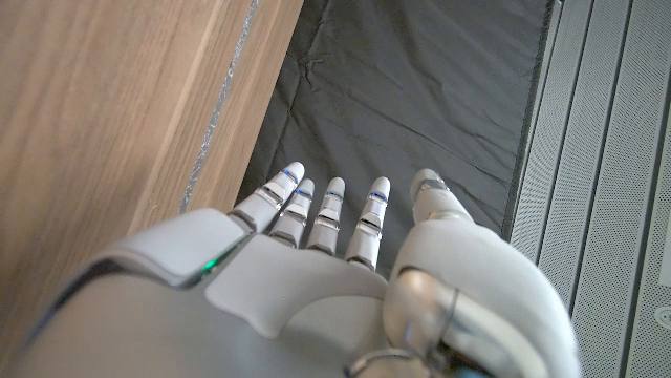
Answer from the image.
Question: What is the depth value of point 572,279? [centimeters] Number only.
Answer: 109.7

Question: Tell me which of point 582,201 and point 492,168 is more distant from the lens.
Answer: point 582,201

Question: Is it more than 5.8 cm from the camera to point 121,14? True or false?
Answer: true

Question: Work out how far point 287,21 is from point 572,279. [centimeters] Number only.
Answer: 152.3

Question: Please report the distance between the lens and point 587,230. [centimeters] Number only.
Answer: 112.2

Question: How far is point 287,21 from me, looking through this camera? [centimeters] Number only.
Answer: 49.3

